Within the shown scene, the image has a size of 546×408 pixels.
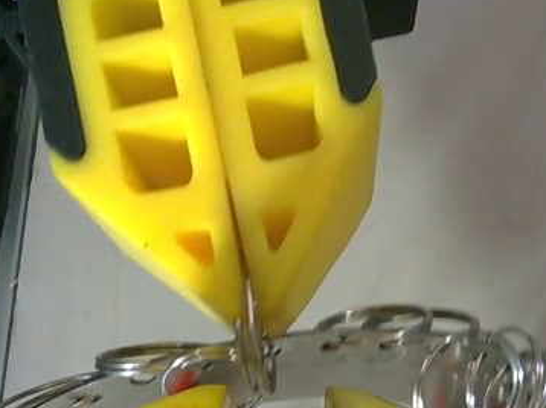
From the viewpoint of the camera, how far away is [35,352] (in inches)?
11.88

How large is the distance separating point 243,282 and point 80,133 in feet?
0.109

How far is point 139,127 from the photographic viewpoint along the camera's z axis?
0.090 meters

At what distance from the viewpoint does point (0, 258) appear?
34.3cm

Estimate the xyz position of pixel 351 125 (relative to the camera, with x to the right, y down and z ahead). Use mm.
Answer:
(12, -12, 90)

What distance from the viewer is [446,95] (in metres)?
0.415

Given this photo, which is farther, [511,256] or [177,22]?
[511,256]

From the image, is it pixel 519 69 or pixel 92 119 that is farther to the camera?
pixel 519 69

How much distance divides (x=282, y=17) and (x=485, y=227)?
280mm

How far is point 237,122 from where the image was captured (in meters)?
0.089

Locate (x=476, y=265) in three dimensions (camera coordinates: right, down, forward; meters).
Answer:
(0.110, 0.033, 0.325)

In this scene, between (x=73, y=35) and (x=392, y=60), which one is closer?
(x=73, y=35)

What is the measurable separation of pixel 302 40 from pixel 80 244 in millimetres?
282

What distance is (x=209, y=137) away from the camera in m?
0.089

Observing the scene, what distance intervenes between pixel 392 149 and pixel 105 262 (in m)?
0.189

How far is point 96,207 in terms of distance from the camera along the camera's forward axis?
0.089 m

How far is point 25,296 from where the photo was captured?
32.4 centimetres
